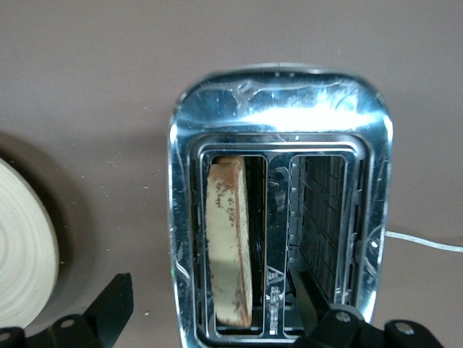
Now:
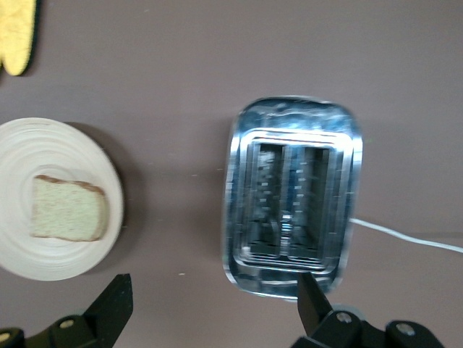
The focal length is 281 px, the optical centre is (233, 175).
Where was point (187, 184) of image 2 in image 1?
[138, 200]
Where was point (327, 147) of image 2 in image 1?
[338, 154]
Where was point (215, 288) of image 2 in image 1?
hidden
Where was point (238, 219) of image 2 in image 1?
[194, 283]
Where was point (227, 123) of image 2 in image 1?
hidden
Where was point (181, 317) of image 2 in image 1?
out of view
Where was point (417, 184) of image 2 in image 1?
[453, 174]
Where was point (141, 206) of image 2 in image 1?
[82, 234]
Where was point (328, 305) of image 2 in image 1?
on the gripper
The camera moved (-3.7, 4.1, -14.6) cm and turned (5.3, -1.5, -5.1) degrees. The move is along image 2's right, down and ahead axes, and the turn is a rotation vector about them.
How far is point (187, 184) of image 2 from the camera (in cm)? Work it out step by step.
Same point in image 1: (138, 200)
Lens distortion: small
Without the rotation = (138, 200) rotated by (-5.3, 1.5, 5.1) degrees = (142, 218)
Parallax in x = 142 - 187 = -45 px
Pixels from centre = 142 - 233 = -91 px
Depth = (focal length * move right - pixels from centre * move ahead) / parallax = (281 * (-3.7) - (-91) * (-14.6)) / (-45) = (-1039.7 - 1328.6) / (-45) = -2368.3 / (-45) = 52.6 cm
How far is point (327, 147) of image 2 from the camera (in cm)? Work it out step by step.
Same point in image 1: (338, 154)
Lens distortion: small
Without the rotation = (338, 154) rotated by (-5.3, 1.5, 5.1) degrees = (347, 190)
Parallax in y = 190 - 147 = 43 px
Pixels from centre = 190 - 175 = 15 px
Depth = (focal length * move down - pixels from centre * move ahead) / parallax = (281 * 4.1 - 15 * (-14.6)) / 43 = (1152.1 - (-219)) / 43 = 1371.1 / 43 = 31.9 cm
